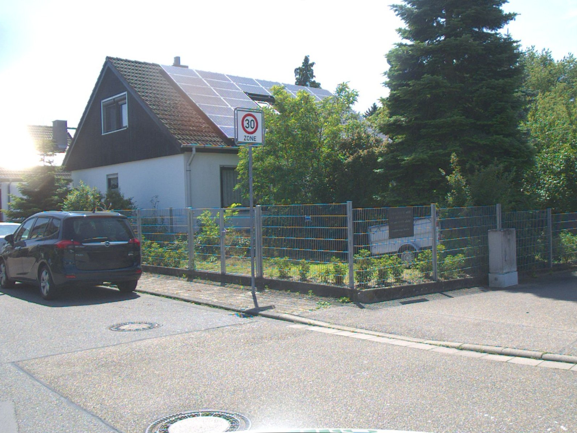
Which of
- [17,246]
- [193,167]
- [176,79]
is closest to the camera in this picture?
[17,246]

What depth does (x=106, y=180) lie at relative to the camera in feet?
78.9

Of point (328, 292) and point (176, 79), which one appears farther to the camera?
point (176, 79)

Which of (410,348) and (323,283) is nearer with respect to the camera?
(410,348)

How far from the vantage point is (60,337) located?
7770mm

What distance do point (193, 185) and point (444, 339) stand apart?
13.6 meters

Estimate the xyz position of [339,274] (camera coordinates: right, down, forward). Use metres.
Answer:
(0.93, 1.00, 10.55)

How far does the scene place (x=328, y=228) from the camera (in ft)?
59.3

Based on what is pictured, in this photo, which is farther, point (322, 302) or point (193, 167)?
point (193, 167)

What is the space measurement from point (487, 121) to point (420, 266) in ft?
19.5

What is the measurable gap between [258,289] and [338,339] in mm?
4214

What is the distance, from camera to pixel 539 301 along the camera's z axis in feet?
32.0

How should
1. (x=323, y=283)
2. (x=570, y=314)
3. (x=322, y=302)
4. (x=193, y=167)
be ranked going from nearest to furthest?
(x=570, y=314), (x=322, y=302), (x=323, y=283), (x=193, y=167)

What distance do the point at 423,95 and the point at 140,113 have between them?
424 inches

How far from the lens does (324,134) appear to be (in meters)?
18.2

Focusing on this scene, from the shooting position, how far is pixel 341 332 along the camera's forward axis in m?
7.86

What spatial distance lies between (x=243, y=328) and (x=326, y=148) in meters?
9.68

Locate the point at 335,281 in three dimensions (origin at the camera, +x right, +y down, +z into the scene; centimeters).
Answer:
(88, 117, 1101)

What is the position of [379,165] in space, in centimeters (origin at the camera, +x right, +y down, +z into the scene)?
(273, -146, 1741)

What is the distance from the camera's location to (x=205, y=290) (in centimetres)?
1185

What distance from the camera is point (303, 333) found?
7754mm

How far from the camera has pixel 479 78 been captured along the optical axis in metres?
15.8

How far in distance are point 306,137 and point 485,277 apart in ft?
24.2
